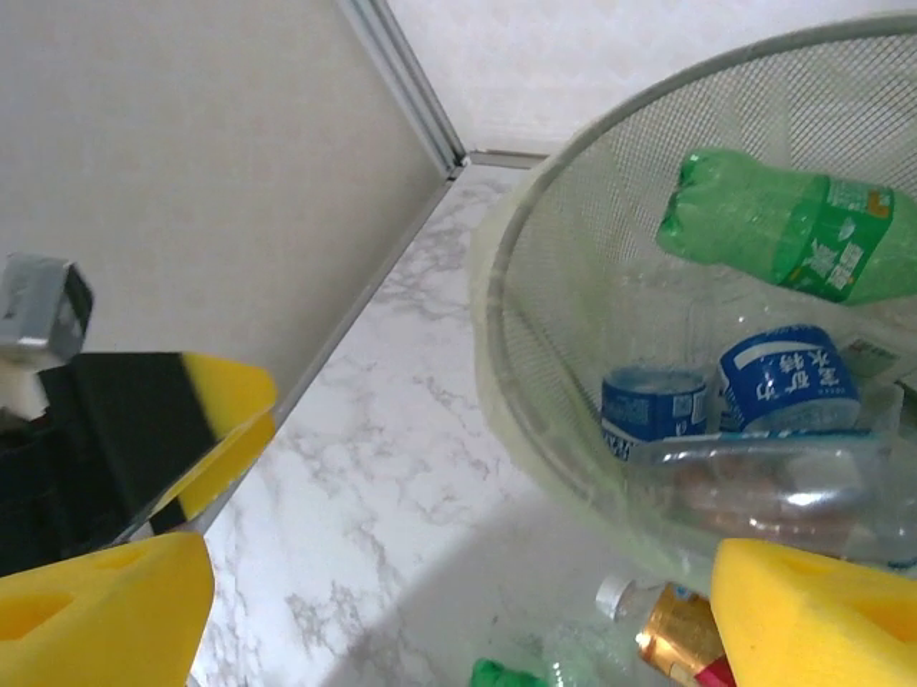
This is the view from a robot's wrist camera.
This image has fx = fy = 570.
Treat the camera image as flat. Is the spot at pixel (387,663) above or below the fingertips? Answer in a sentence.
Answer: In the camera image, the spot at pixel (387,663) is below the fingertips.
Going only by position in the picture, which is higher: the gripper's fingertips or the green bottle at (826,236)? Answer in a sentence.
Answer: The green bottle at (826,236) is higher in the picture.
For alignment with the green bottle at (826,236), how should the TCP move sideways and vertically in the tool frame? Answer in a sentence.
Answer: Along its own axes, the gripper should go toward the green bottle at (826,236) by 0.176 meters to the right and 0.008 meters up.
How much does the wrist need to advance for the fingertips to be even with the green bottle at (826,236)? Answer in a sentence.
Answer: Only counting the approach direction, the green bottle at (826,236) is forward of the fingertip plane by 0.201 meters.
